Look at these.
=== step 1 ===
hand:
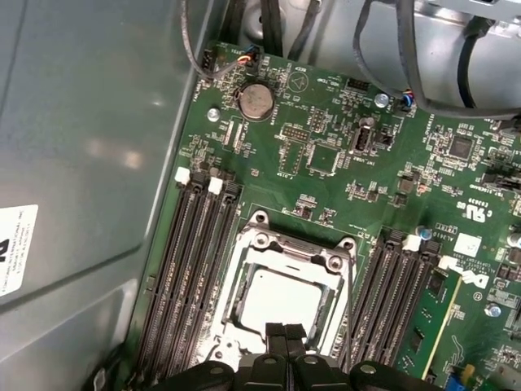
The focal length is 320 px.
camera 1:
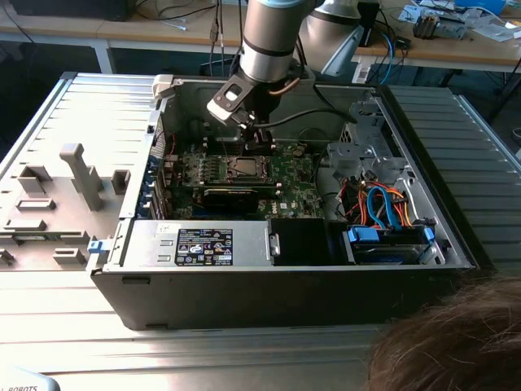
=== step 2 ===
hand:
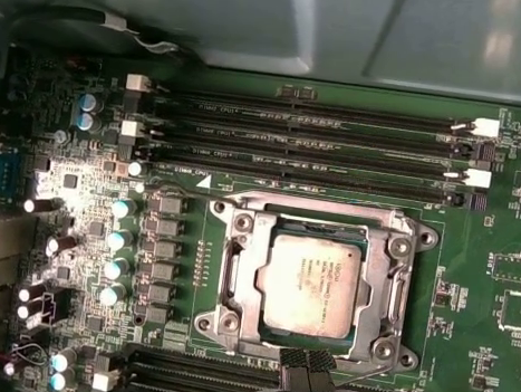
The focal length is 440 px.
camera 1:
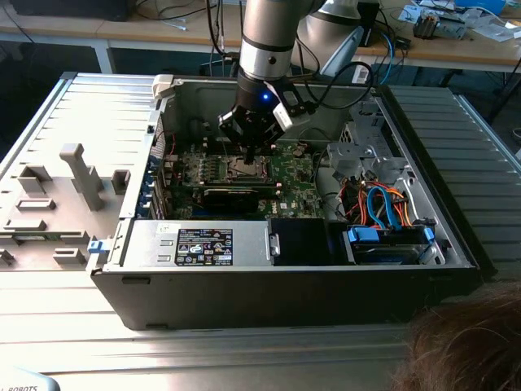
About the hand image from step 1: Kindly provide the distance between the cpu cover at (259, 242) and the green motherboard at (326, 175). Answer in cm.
Around 5.8 centimetres

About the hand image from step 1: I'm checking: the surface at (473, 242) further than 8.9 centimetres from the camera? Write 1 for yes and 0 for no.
1

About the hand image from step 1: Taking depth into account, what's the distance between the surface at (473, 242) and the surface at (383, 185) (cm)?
Around 6.4 centimetres

